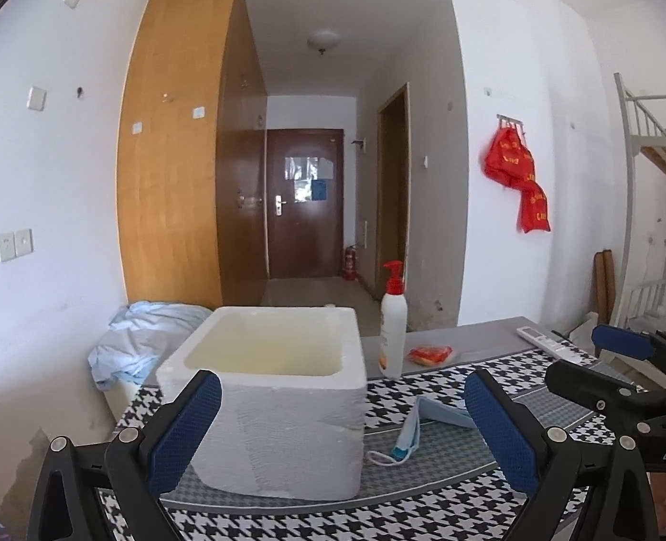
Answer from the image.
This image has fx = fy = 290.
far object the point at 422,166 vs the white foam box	point at 422,166
